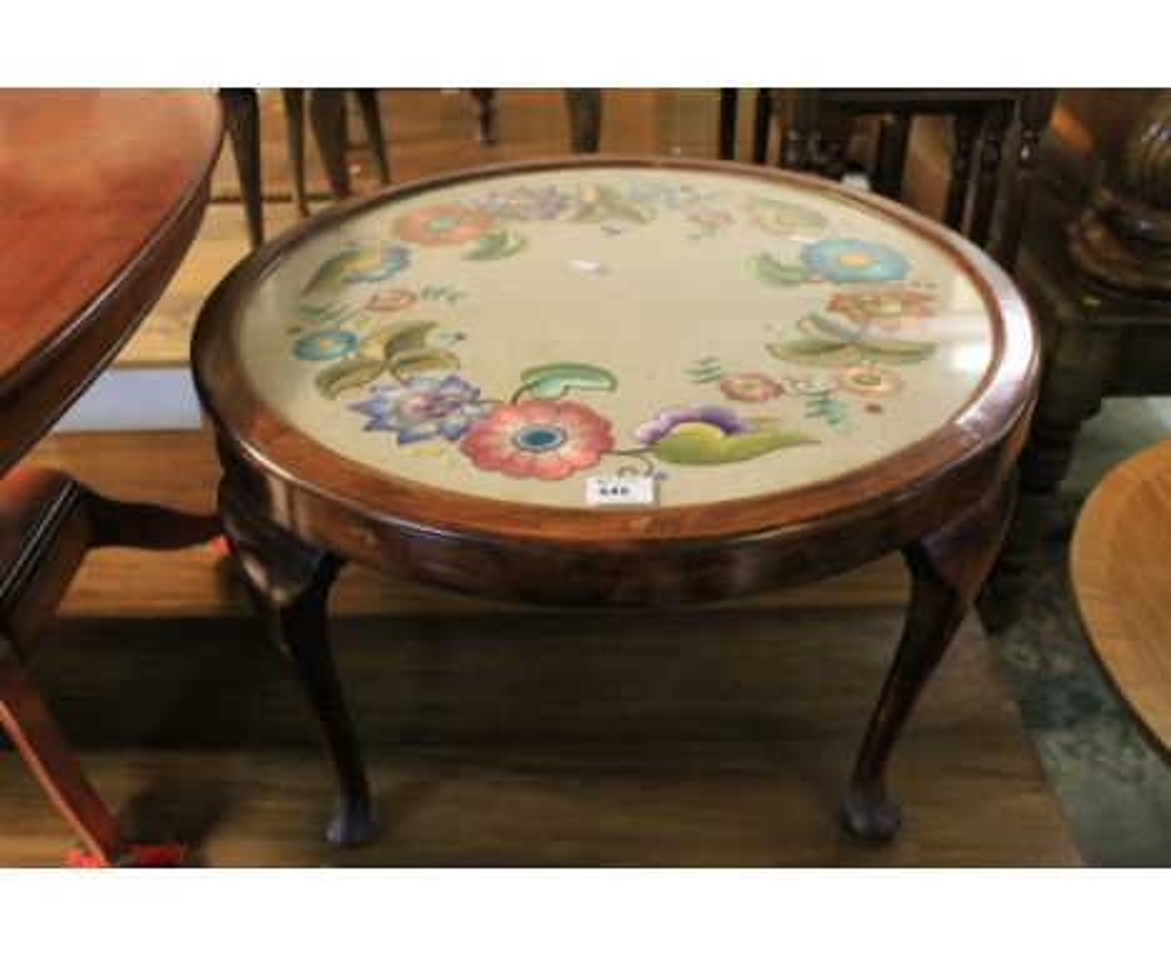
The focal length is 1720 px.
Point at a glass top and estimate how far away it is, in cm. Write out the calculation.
Position in the image: (614, 339)
Edge pixels: (238, 339), (989, 331)
Apparent size = sqrt((989 - 238)^2 + (339 - 331)^2) = 751 px
Real size ≈ 61.2 cm
Distance from the camera = focal length * real size / apparent size = 1720 * 61.2 / 751 = 140.2 cm
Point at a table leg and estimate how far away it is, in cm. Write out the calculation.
Position in the image: (924, 644)
Edge pixels: (854, 832), (1009, 479)
Apparent size = sqrt((1009 - 854)^2 + (832 - 479)^2) = 386 px
Real size ≈ 30.3 cm
Distance from the camera = focal length * real size / apparent size = 1720 * 30.3 / 386 = 135.0 cm
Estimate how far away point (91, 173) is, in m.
1.390
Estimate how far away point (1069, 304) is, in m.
1.758
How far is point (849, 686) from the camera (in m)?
1.706
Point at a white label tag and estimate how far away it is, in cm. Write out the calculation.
Position in the image: (619, 491)
Edge pixels: (586, 491), (654, 491)
Apparent size = 654 - 586 = 68 px
Real size ≈ 4.8 cm
Distance from the camera = focal length * real size / apparent size = 1720 * 4.8 / 68 = 121.4 cm
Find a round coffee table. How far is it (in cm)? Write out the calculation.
Position in the image: (614, 406)
Edge pixels: (208, 406), (1027, 406)
Apparent size = 1027 - 208 = 819 px
Real size ≈ 63.7 cm
Distance from the camera = focal length * real size / apparent size = 1720 * 63.7 / 819 = 133.8 cm
